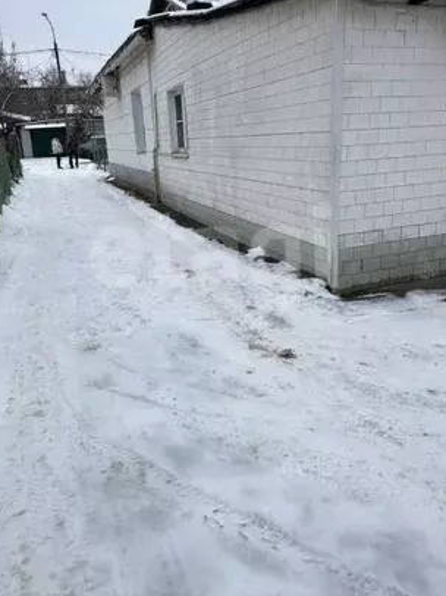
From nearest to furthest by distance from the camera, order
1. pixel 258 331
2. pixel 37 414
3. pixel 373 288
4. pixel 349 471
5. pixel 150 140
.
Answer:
1. pixel 349 471
2. pixel 37 414
3. pixel 258 331
4. pixel 373 288
5. pixel 150 140

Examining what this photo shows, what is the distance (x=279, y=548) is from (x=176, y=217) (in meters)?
8.42

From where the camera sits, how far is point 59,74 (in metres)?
30.5

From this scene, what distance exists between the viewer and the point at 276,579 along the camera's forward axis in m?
2.13

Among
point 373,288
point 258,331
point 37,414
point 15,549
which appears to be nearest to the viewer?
point 15,549

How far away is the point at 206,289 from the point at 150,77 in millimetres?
8019

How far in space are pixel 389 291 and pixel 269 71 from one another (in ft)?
9.71

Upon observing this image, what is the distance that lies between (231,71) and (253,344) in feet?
14.9

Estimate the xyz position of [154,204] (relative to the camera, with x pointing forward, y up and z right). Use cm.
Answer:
(1204, 229, -166)

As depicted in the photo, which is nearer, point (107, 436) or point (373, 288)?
point (107, 436)

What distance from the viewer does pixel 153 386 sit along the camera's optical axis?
360cm

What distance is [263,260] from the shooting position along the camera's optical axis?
6.42 m

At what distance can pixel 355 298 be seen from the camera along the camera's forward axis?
17.1 feet

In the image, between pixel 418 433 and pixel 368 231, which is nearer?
pixel 418 433

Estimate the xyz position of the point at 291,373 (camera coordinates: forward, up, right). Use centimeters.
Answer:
(380, -54, 50)

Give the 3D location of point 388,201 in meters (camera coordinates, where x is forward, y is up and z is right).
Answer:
(5.28, 1.03, 1.73)

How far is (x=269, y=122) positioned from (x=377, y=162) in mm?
1649

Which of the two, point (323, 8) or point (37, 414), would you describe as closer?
point (37, 414)

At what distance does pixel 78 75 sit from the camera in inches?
2287

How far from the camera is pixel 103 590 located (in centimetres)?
209

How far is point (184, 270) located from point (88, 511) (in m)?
4.01

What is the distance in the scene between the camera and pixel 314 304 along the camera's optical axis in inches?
200

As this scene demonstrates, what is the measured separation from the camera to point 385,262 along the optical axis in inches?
216
